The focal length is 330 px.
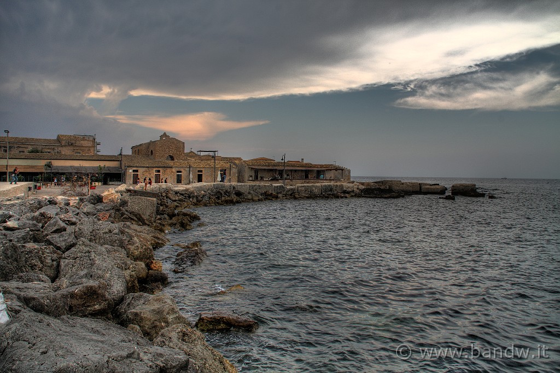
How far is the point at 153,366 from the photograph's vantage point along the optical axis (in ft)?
12.5

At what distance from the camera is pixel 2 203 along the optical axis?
44.2 ft

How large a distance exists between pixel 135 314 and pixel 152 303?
42 cm

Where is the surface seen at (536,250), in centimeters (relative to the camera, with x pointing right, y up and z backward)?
(1323, -332, -1686)

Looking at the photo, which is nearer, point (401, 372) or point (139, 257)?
point (401, 372)

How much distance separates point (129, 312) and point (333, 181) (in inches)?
2226

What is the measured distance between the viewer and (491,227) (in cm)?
2489

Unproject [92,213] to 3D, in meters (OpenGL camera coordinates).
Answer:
(-10.09, -1.42, -17.53)

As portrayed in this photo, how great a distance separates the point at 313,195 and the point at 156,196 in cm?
2930

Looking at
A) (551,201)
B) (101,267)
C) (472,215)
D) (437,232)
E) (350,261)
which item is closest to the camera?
(101,267)

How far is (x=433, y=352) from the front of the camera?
263 inches

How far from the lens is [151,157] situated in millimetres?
50719

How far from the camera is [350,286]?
10477 millimetres

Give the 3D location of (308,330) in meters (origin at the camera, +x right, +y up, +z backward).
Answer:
(0.66, -3.31, -7.49)

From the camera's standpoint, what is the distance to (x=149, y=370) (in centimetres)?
372

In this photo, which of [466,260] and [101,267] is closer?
[101,267]

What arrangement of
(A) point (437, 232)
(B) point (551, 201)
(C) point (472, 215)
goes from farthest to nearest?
(B) point (551, 201)
(C) point (472, 215)
(A) point (437, 232)

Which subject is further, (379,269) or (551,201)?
(551,201)

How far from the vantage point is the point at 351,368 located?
6.06 meters

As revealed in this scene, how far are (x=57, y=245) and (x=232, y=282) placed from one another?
16.3 feet

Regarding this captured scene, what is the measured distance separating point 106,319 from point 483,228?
25.5 m

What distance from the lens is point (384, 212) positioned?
3394 centimetres

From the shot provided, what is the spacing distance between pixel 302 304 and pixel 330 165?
56.1 m
